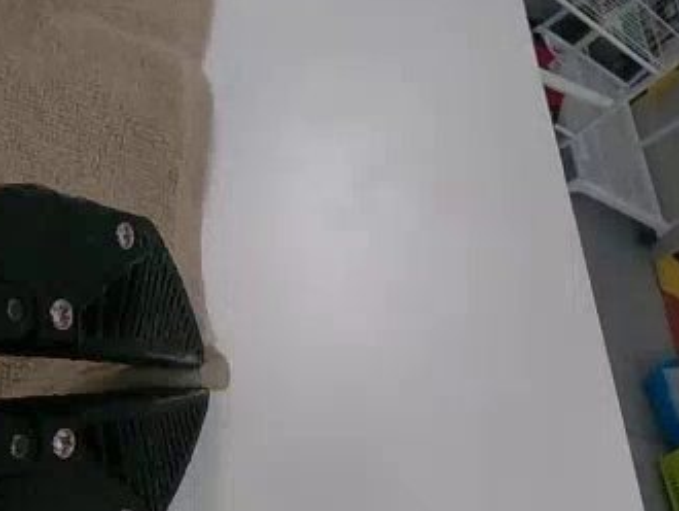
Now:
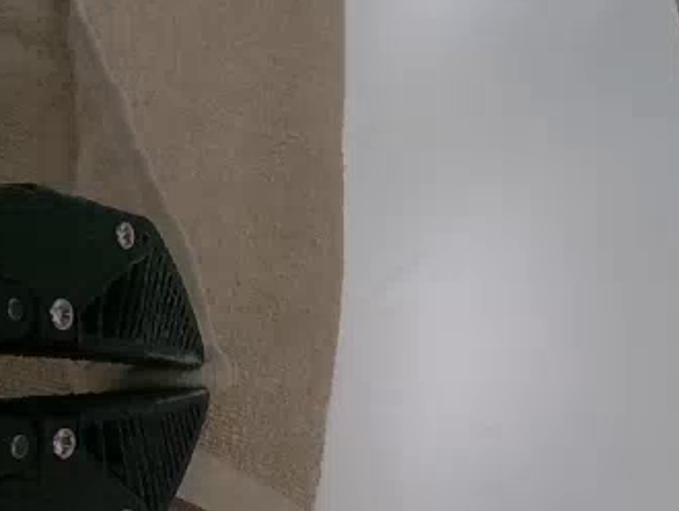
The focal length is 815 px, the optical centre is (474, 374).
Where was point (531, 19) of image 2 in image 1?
out of view
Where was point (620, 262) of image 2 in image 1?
[308, 12]
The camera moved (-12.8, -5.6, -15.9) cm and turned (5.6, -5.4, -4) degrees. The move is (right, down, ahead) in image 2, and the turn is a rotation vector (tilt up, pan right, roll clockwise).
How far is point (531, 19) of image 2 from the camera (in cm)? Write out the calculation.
Match in image 1: out of view, so can't triangulate
Estimated depth ≈ 61.4 cm
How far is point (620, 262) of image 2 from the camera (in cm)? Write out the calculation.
Match in image 1: (308, 12)
Lens distortion: small
With the camera's turn undone = (308, 12) rotated by (-5.6, 5.4, 4) degrees = (413, 100)
Shift in x = 413 − 620 = -207 px
Pixels from centre = 413 − 474 = -61 px
Depth = (focal length × move right − pixels from centre × move ahead) ÷ shift = (815 × (-12.8) − (-61) × (-15.9)) ÷ (-207) = (-10432 − 969.9) ÷ (-207) = -11401.9 ÷ (-207) = 55.1 cm
